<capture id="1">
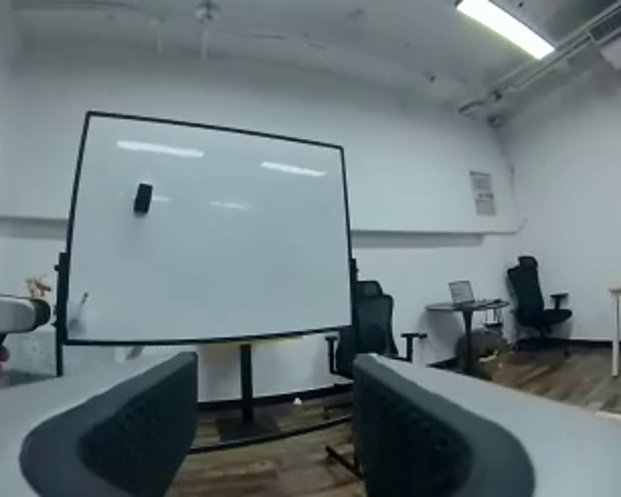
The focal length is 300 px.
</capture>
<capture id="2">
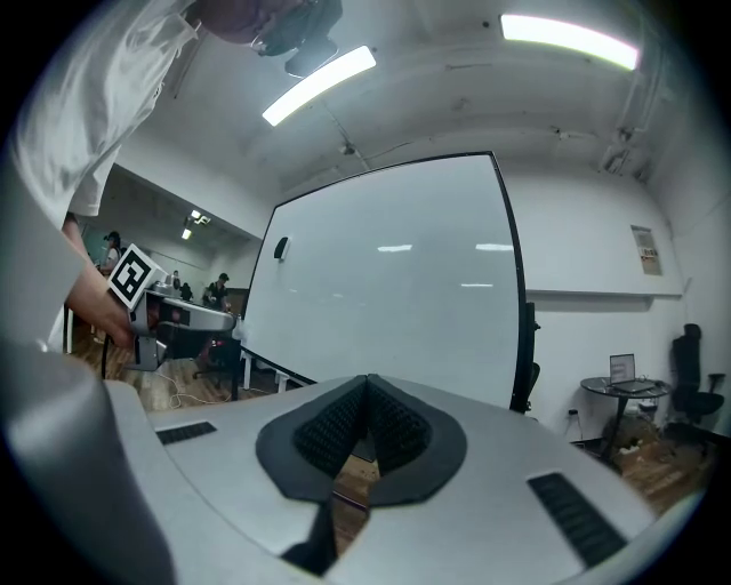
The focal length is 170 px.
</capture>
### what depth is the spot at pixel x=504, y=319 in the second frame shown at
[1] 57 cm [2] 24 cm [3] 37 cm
3

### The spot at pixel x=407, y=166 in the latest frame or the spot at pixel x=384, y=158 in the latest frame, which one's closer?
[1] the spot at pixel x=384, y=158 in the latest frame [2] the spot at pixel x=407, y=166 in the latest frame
2

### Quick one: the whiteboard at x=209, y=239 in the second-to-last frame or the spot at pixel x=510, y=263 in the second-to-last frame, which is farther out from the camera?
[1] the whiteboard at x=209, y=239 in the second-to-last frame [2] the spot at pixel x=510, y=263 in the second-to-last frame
2

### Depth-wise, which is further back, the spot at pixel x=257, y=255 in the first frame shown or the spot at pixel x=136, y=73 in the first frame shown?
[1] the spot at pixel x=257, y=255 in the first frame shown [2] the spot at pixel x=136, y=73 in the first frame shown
2

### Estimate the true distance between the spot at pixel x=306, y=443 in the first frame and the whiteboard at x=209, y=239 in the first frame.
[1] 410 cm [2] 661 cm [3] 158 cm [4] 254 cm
3

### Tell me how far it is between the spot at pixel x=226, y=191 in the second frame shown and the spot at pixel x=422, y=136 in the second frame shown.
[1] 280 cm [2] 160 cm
1

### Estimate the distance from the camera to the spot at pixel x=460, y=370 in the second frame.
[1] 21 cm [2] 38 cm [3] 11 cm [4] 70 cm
2

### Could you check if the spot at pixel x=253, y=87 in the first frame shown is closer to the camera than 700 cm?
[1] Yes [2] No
1

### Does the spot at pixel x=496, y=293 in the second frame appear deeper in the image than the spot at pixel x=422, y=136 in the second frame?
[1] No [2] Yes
1

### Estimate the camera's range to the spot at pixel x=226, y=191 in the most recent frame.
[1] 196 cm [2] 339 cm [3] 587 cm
1

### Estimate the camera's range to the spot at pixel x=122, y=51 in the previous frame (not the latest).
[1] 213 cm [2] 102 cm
1

